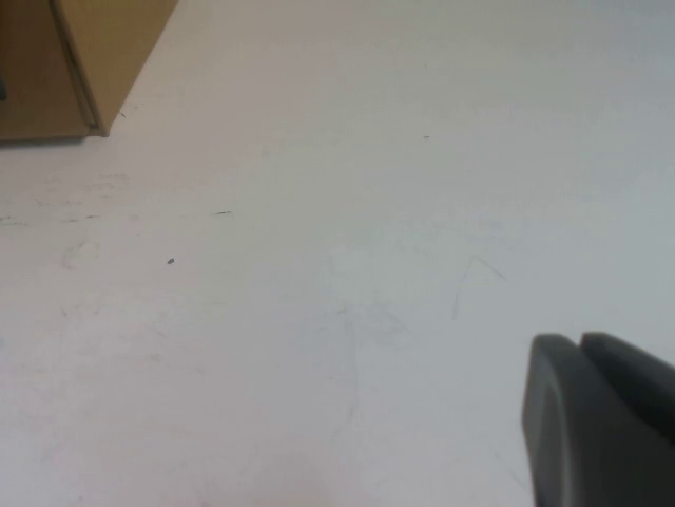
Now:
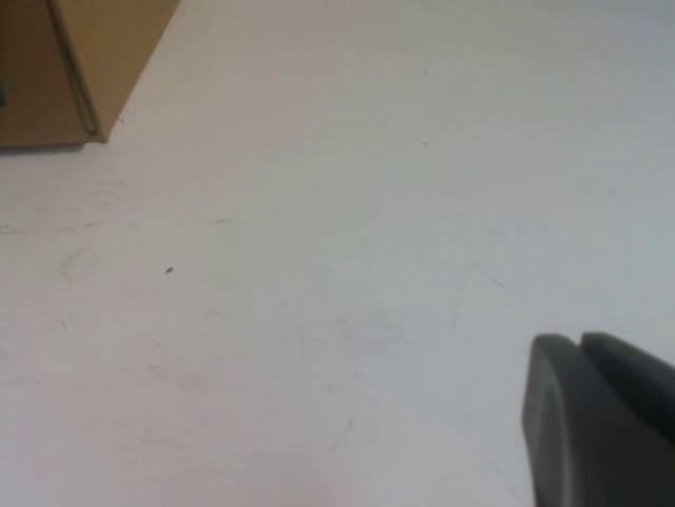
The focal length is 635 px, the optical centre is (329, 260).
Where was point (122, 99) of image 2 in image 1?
[123, 94]
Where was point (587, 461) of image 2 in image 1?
on the gripper
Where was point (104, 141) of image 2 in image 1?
[105, 134]
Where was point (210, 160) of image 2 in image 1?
[211, 153]
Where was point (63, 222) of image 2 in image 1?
[64, 214]
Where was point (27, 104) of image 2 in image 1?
[29, 96]
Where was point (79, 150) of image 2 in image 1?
[80, 143]
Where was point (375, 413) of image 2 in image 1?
[376, 403]
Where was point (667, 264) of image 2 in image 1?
[666, 258]
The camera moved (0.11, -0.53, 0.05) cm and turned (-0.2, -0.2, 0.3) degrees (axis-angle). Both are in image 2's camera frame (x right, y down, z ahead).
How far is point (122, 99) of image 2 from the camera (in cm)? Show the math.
Match in image 1: (123, 94)
Lens distortion: small
With the camera's turn undone = (123, 94) rotated by (0.2, 0.2, -0.3) degrees = (124, 93)
Disparity in y = 93 - 99 = -6 px, too small to triangulate
Estimated depth ~ 47.5 cm
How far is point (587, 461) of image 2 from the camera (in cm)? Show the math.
Match in image 1: it moves with the camera, so can't triangulate
Estimated depth ~ 6.2 cm
